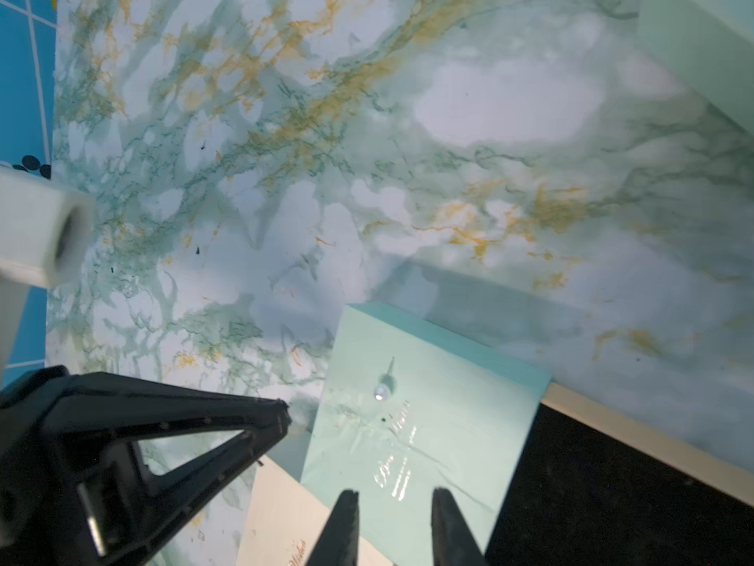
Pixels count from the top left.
To grasp the sleeve located at 423,437, the jaws have to slide right.
Only counting the approach direction, the sleeve located at 423,437 is forward of the fingertip plane by 4.8 cm.
Measured from the camera, the earring located at 381,391 is 15.5 cm away.
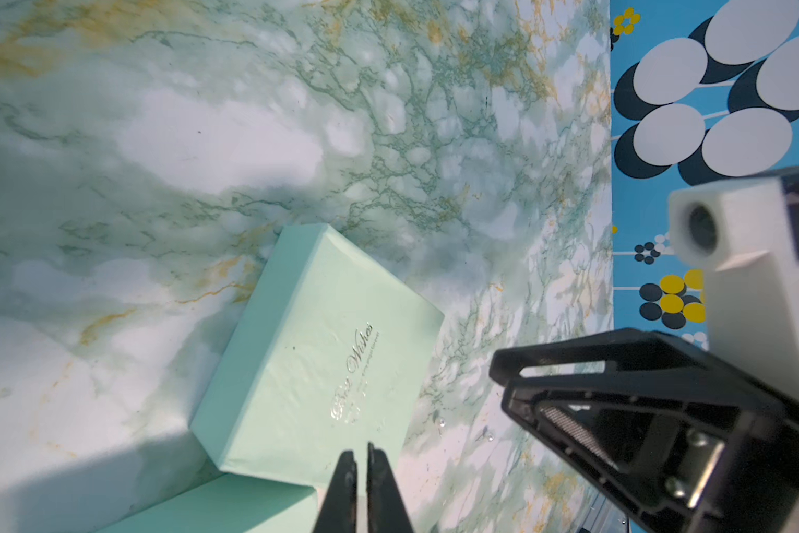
To grasp the mint jewelry box located at 316,350, the jaws have to slide left.
Only counting the approach direction, the mint jewelry box located at 316,350 is forward of the fingertip plane by 5.1 cm.
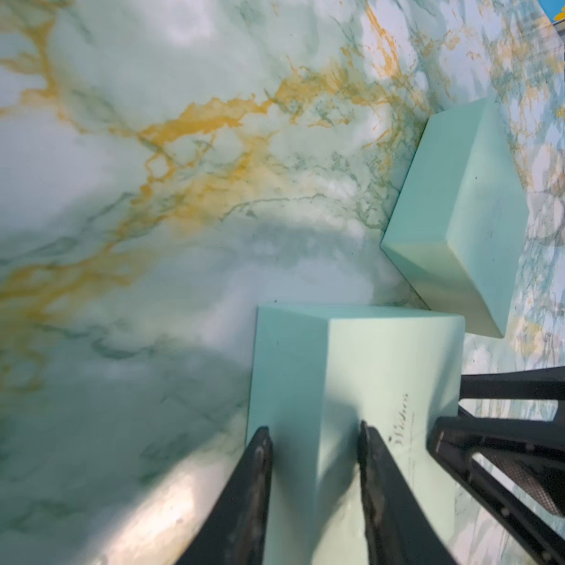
To grasp the small green box located at 373,372, the jaws have to slide right.
Only counting the approach direction, the small green box located at 373,372 is forward of the fingertip plane by 1.5 cm.
